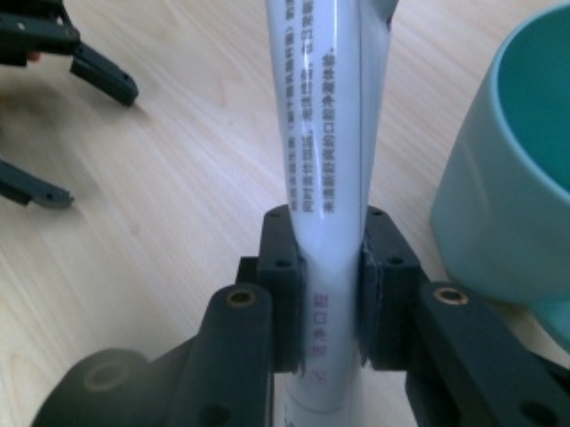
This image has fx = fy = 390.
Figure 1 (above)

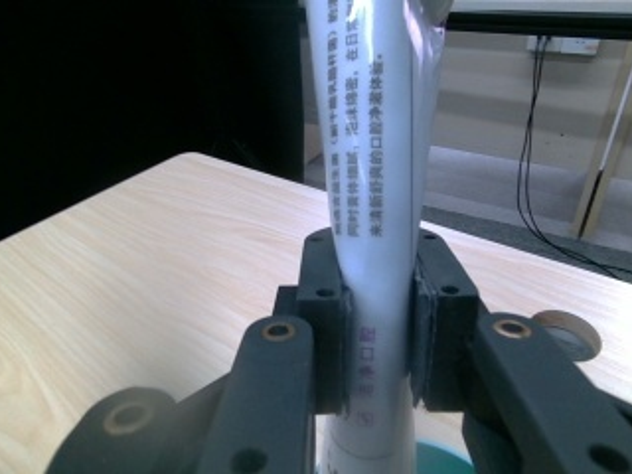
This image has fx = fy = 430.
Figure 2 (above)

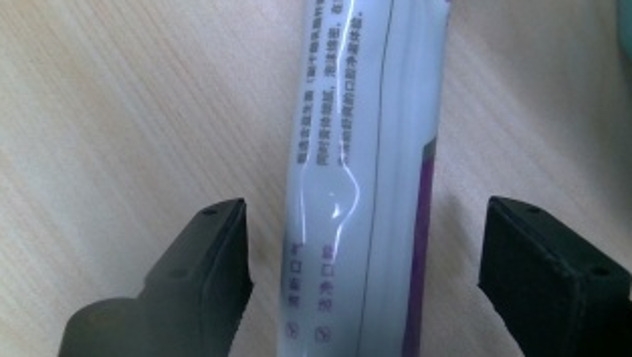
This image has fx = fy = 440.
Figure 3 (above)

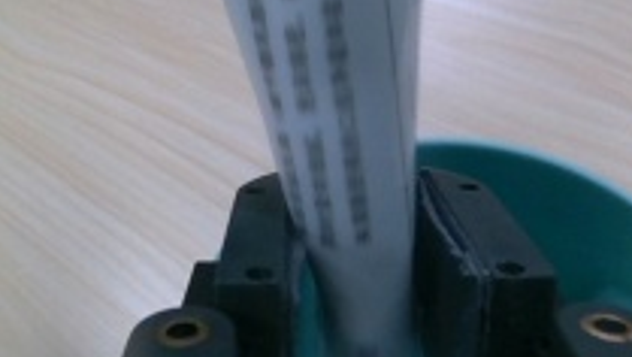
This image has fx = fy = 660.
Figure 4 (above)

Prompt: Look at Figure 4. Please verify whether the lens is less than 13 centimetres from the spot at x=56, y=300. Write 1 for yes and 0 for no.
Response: 0

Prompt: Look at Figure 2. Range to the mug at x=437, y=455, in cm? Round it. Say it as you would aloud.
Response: Sixteen centimetres

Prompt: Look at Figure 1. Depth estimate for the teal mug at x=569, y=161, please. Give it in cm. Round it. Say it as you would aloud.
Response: Seventeen centimetres

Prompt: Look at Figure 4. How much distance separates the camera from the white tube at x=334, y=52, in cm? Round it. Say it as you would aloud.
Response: Seven centimetres

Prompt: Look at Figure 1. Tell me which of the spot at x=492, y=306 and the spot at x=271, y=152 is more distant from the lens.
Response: The spot at x=271, y=152

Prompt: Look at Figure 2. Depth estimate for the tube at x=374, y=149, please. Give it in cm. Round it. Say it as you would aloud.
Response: Eight centimetres

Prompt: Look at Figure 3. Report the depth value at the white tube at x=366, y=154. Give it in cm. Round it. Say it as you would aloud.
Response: Nine centimetres

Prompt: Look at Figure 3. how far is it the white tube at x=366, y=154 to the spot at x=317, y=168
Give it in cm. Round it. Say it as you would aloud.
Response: One centimetre

